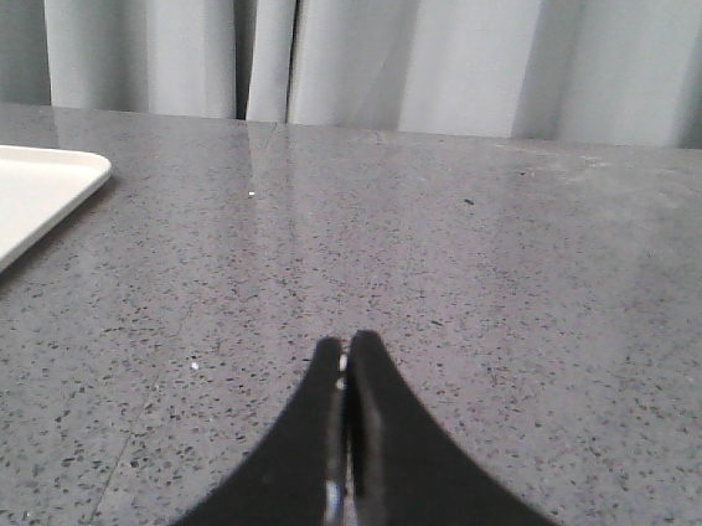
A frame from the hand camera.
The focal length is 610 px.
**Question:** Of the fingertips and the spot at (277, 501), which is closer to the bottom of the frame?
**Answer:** The spot at (277, 501) is closer to the bottom edge than the fingertips.

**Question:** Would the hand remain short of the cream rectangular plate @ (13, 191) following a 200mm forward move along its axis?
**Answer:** Yes

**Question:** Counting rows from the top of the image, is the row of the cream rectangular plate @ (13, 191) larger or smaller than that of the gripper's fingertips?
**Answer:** The row number is smaller for the cream rectangular plate @ (13, 191).

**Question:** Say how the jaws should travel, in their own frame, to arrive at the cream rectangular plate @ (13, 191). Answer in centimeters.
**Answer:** You'd move 22.6cm to the left, 6.0cm down and 29.1cm forward.

